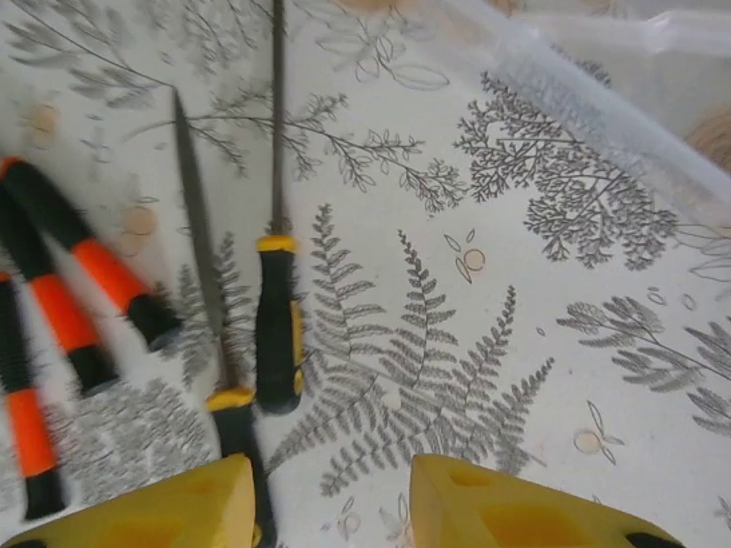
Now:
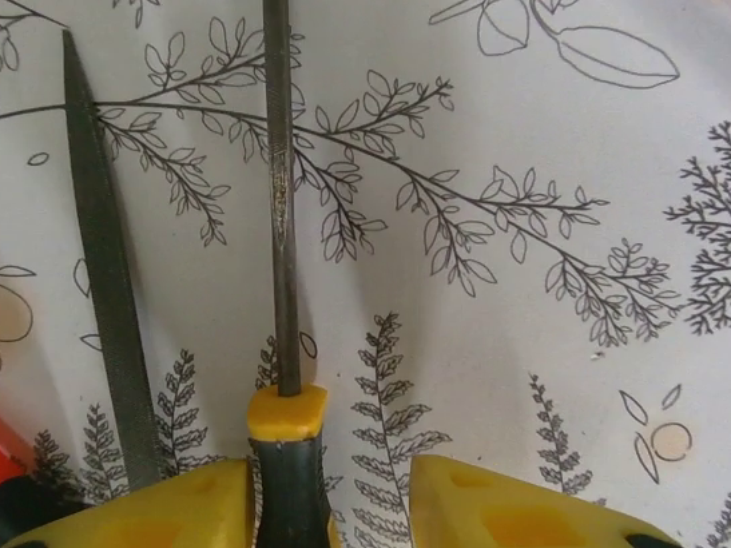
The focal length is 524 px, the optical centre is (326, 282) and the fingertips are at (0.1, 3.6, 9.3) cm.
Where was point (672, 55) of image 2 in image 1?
[445, 74]
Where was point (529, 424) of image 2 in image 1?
[400, 256]
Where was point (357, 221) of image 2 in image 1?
[308, 161]
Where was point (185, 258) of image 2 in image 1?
[228, 186]
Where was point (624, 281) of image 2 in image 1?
[438, 179]
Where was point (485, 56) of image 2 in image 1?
[360, 83]
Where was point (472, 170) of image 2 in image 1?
[359, 133]
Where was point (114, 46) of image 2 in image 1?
[195, 93]
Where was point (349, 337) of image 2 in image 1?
[307, 217]
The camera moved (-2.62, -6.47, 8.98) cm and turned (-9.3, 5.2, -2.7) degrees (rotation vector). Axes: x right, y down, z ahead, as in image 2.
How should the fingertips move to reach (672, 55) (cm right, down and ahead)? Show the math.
In image 1: (445, 74)
Lens distortion: small
With the camera's turn undone = (445, 74) rotated by (9.3, -5.2, 2.7) degrees = (416, -22)
Shift in x = 416 - 672 = -256 px
Pixels from centre = 416 - 326 = 90 px
Depth = (focal length * move right - pixels from centre * move ahead) / shift = (524 * (-2.62) - 90 * 8.98) / (-256) = (-1372.88 - 808.2) / (-256) = -2181.08 / (-256) = 8.5 cm
Right of the camera = (x - centre x) * depth / focal length = (672 - 326) * 8.5 / 524 = 5.6 cm
Down from the camera = (y - centre y) * depth / focal length = (55 - 282) * 8.5 / 524 = -3.7 cm
From the fingertips = (right, down, depth) - fingertips = (5.6, -3.7, 8.5) - (0.1, 3.6, 9.3) = (5.5, -7.3, -0.8) cm
Would the fingertips close on that exact spot? no
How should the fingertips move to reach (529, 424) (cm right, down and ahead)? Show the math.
In image 1: (400, 256)
Lens distortion: small
With the camera's turn undone = (400, 256) rotated by (9.3, -5.2, 2.7) degrees = (356, 172)
Shift in y = 172 - 424 = -252 px
Pixels from centre = 172 - 282 = -110 px
Depth = (focal length * move down - pixels from centre * move ahead) / shift = (524 * (-6.47) - (-110) * 8.98) / (-252) = (-3390.28 - (-987.8)) / (-252) = -2402.48 / (-252) = 9.5 cm
Right of the camera = (x - centre x) * depth / focal length = (529 - 326) * 9.5 / 524 = 3.7 cm
Down from the camera = (y - centre y) * depth / focal length = (424 - 282) * 9.5 / 524 = 2.6 cm
From the fingertips = (right, down, depth) - fingertips = (3.7, 2.6, 9.5) - (0.1, 3.6, 9.3) = (3.6, -1.0, 0.2) cm
Would the fingertips close on that exact spot? maybe
